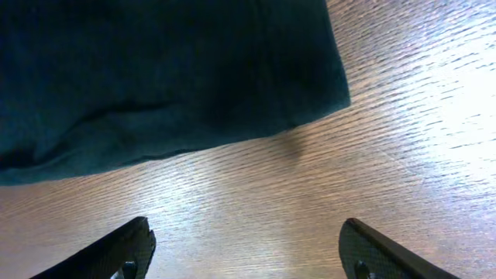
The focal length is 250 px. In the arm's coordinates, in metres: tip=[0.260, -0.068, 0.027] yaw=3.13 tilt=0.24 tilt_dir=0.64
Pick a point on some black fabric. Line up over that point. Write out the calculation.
Black fabric: at (143, 80)
Going straight down, the gripper lands at: (260, 167)
Offset right in the image ≈ -0.052 m
Offset up in the image ≈ 0.042 m
Image right, in the arm's axes = (cos(yaw), sin(yaw)) = (cos(3.13), sin(3.13)) = (-1.000, 0.012)
Image up, in the arm's axes = (-sin(yaw), cos(yaw)) = (-0.012, -1.000)
Move = offset right · image right + offset up · image up = -0.052 · (-1.000, 0.012) + 0.042 · (-0.012, -1.000) = (0.051, -0.043) m
New position = tip + move = (0.260, -0.068) + (0.051, -0.043) = (0.311, -0.111) m
Length of the move = √(0.051² + (-0.043)²) = 0.067 m
Lined up already (within 0.02 m)? 0.067 ≥ 0.02, so no
